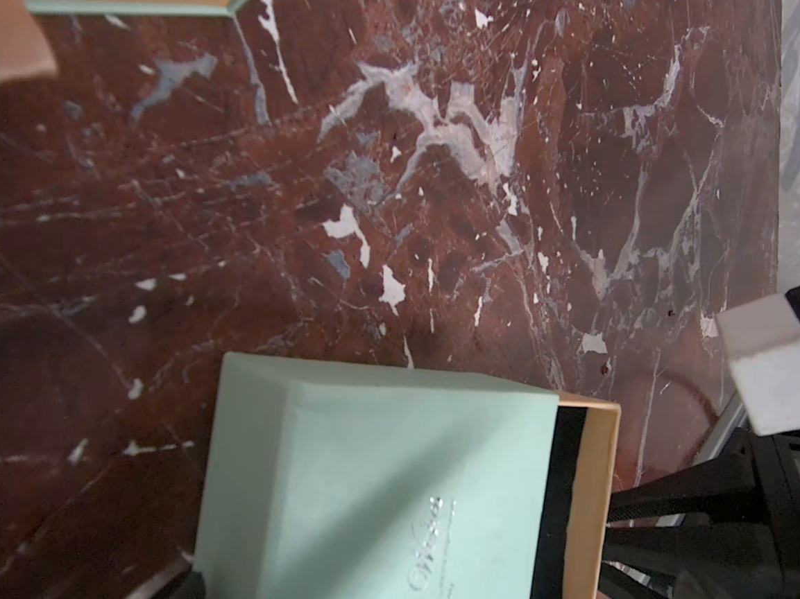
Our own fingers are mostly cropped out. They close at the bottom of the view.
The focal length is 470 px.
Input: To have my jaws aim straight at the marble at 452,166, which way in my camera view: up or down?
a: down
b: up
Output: b
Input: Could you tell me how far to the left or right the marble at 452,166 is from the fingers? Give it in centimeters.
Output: Right 0.5 cm
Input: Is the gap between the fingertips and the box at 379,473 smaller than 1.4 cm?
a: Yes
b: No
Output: b
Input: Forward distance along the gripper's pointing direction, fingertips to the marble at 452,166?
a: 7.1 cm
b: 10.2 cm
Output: b
